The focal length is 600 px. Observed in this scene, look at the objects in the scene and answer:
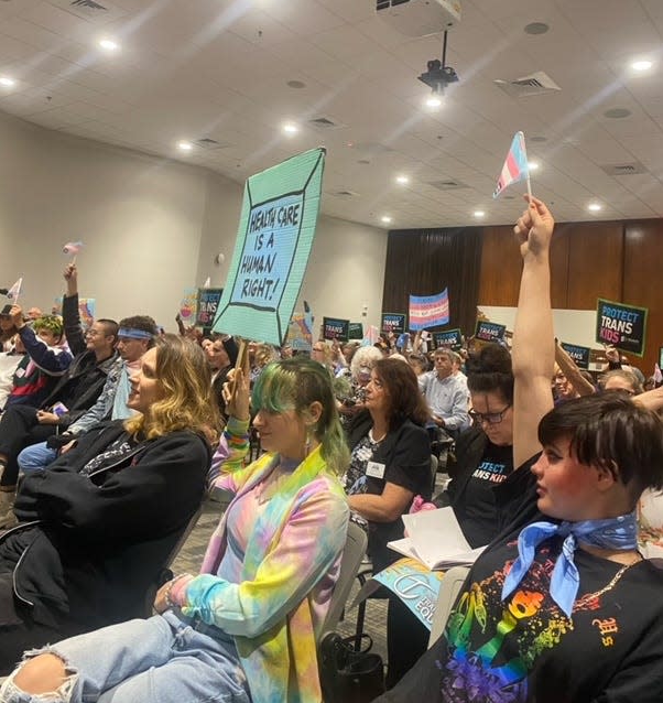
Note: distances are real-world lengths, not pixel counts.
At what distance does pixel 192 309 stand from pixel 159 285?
241 centimetres

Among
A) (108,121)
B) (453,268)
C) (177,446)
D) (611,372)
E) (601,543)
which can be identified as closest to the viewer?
(601,543)

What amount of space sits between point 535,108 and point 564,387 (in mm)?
4202

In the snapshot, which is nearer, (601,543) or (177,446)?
(601,543)

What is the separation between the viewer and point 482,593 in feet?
3.99

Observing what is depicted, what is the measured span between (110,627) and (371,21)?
5702 millimetres

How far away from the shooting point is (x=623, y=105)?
7.04m

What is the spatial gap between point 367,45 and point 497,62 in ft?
4.44

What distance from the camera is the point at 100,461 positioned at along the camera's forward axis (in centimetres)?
207

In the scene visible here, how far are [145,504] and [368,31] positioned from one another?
17.9 ft

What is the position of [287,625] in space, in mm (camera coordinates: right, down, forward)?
(-106, 669, 1471)

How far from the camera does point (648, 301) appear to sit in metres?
12.7

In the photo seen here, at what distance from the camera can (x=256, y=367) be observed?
18.4 ft

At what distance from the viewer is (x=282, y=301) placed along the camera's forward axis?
1640 millimetres

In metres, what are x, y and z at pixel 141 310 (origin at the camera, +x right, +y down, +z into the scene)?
(-3.45, -0.75, 10.95)

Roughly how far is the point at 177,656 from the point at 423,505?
132 centimetres

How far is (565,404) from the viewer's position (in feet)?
4.01

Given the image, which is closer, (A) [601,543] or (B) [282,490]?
(A) [601,543]

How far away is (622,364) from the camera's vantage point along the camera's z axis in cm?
684

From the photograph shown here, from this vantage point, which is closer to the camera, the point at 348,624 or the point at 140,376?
the point at 140,376

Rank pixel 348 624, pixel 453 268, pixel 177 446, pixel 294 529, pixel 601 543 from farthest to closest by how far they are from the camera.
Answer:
pixel 453 268 → pixel 348 624 → pixel 177 446 → pixel 294 529 → pixel 601 543

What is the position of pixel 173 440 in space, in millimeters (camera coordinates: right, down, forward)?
(-496, 278, 1890)

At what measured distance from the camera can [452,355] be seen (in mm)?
6219
